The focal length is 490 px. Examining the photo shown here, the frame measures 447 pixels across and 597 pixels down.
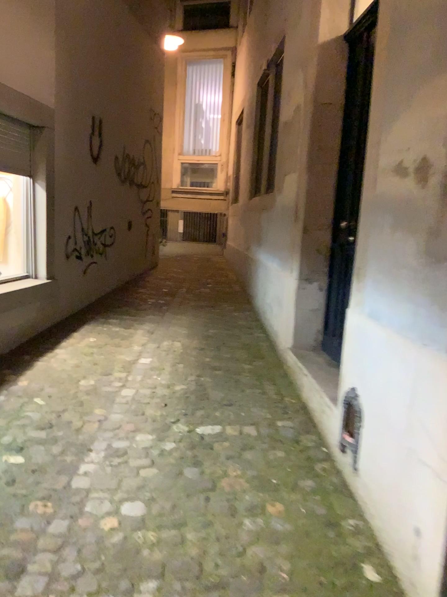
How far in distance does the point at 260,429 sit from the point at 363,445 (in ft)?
2.10

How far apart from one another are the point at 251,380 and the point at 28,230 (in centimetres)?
218

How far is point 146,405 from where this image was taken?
2768mm

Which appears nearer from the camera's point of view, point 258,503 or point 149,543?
point 149,543

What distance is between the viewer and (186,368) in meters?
3.36

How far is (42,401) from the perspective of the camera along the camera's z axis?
2744 millimetres

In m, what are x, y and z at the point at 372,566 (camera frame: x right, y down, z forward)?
(0.51, 0.93, 1.67)

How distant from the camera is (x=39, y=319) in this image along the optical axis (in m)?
3.69

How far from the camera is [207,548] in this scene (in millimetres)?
1721

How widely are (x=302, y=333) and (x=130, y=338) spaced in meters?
1.40

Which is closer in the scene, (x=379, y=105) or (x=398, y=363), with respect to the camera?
(x=398, y=363)

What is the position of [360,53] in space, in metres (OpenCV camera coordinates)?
(0.84, -1.44, 2.98)

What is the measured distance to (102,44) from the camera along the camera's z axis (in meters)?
4.61

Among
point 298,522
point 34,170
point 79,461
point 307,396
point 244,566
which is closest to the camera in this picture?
point 244,566

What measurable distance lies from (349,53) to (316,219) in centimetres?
103

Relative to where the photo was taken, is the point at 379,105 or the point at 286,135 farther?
the point at 286,135

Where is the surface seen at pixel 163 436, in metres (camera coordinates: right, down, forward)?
(-0.30, 0.71, 2.45)

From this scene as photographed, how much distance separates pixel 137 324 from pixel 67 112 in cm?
181

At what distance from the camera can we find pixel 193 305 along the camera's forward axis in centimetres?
499

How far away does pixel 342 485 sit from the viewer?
2.12 meters

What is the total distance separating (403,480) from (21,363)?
2503 millimetres

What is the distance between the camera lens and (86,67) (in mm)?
4246

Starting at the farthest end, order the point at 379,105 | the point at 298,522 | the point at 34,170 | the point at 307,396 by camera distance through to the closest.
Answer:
the point at 34,170
the point at 307,396
the point at 379,105
the point at 298,522
